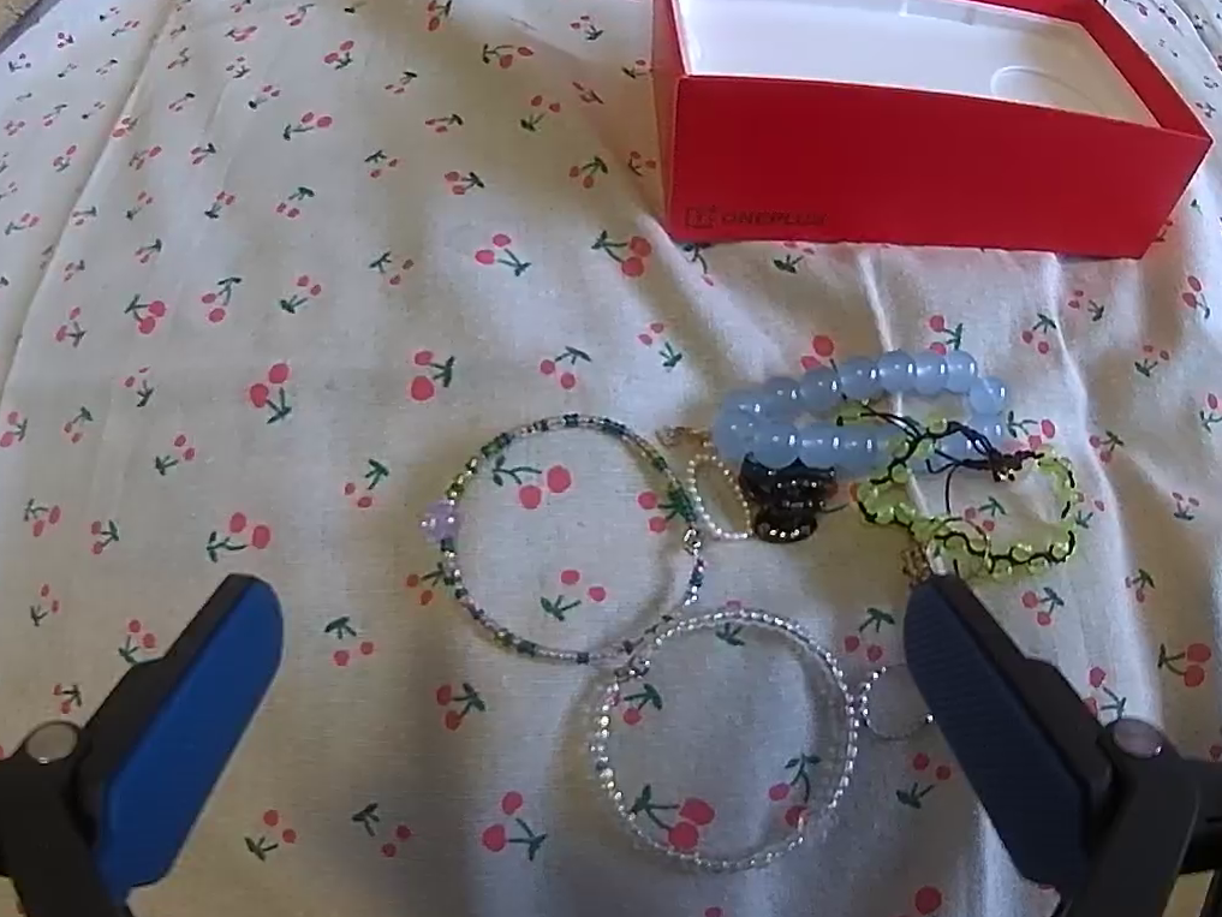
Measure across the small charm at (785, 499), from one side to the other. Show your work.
True size ~ 1.9 cm
Edges: (782, 542), (788, 464)
Size in pixels = sqrt((788 - 782)**2 + (542 - 464)**2) = 78 px
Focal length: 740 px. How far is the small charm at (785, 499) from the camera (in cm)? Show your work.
Depth = focal length * true size / size in pixels = 740 * 1.9 / 78 = 18.0 cm
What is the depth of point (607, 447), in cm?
18.3
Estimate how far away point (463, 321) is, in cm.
20.0
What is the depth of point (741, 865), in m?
0.13
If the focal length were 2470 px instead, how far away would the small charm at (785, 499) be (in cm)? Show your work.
Depth = focal length * true size / size in pixels = 2470 * 1.9 / 78 = 60.2 cm
